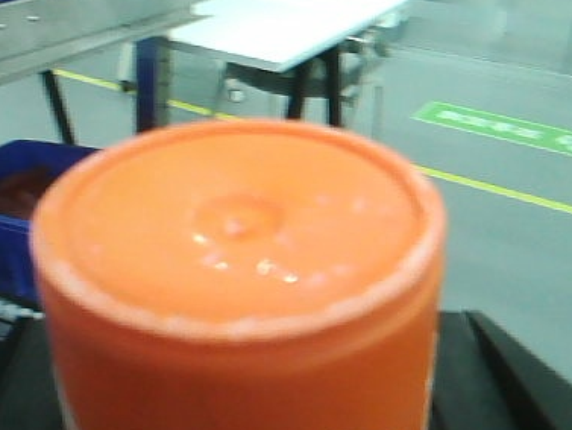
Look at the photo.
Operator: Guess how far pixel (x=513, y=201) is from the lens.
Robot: approx. 3.733 meters
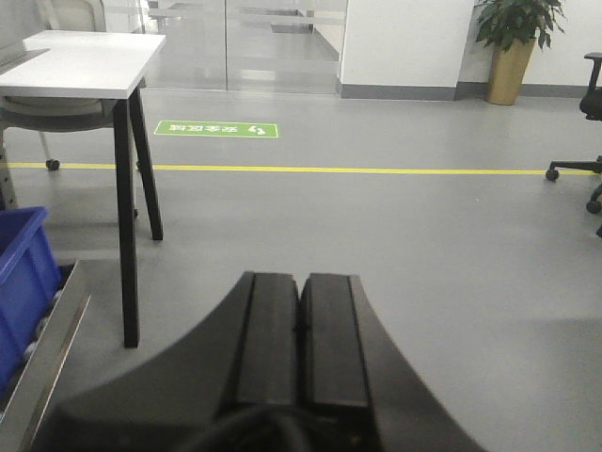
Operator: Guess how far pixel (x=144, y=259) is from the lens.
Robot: approx. 1.633 meters
